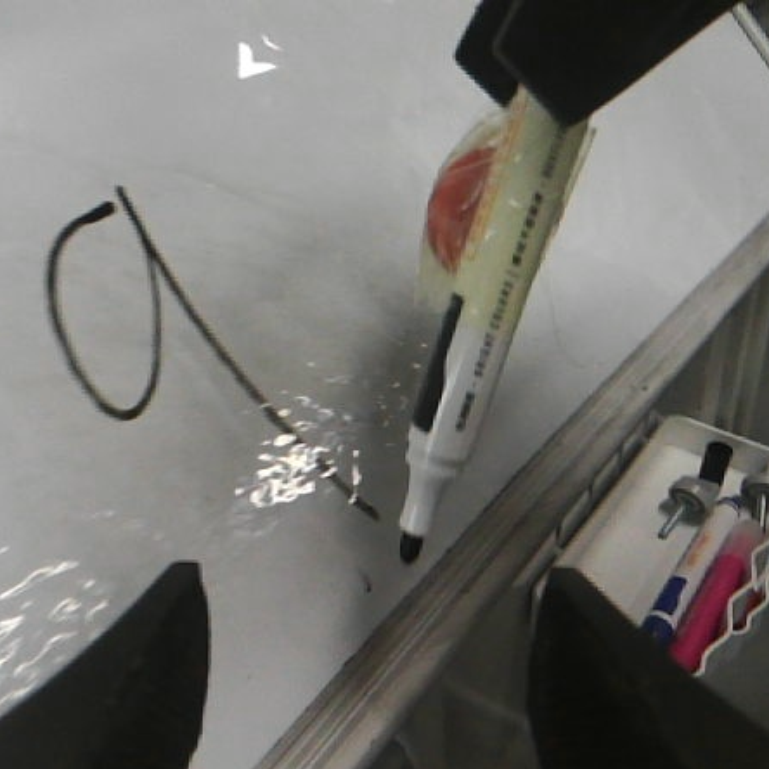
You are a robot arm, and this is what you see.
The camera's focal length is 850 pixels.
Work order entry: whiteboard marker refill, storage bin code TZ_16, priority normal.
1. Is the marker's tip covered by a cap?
No, it's exposed.
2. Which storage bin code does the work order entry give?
TZ_16
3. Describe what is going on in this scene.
A marker is held point-down by a dark object above a shiny, pale surface that has a looping line drawn on it. A metal rail runs along the edge of the surface, and beyond it a pale container holds pens and small metal hardware.
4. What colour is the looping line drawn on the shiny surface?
Black
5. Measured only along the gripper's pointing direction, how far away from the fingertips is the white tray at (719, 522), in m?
0.338 m
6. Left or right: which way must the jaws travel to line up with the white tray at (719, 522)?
right
